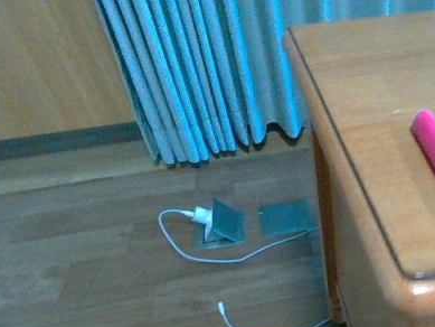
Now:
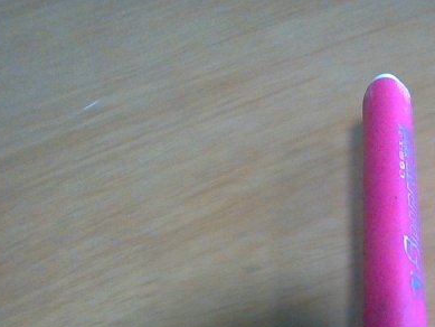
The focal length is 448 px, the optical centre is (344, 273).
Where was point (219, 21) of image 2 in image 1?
out of view
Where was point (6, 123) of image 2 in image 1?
[348, 109]
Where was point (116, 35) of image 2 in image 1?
[401, 78]
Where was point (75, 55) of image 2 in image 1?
[379, 84]
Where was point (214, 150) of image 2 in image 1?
out of view
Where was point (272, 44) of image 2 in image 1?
out of view
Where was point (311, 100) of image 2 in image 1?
out of view
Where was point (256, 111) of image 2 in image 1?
out of view
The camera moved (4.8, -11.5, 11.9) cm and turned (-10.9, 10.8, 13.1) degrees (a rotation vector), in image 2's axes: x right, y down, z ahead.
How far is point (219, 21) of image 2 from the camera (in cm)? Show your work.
In image 1: out of view, so can't triangulate
Depth by eye ≈ 22.6 cm
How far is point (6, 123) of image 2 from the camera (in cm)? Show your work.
In image 1: (348, 109)
Lens distortion: too large to triangulate
Depth by eye ≈ 18.6 cm
